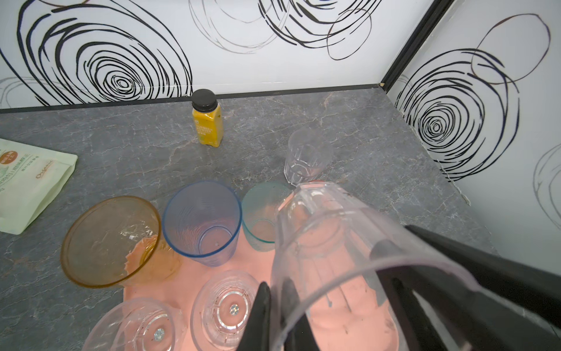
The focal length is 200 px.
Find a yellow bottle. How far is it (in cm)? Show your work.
Pixel: (207, 117)
Opposite edges: (204, 89), (210, 145)
Span in the image = sqrt((210 - 204)^2 + (145 - 89)^2) = 56 px
True span: about 10.5 cm
Depth = focal length * true span / span in the image = 200 * 10.5 / 56 = 37.5 cm
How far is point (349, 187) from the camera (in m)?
0.438
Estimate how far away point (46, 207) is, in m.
0.321
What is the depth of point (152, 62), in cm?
43.4
